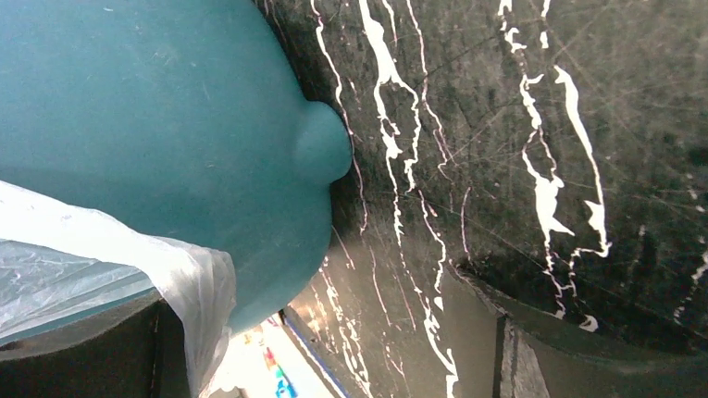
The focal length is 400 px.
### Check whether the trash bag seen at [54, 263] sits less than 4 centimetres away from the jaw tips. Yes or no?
no

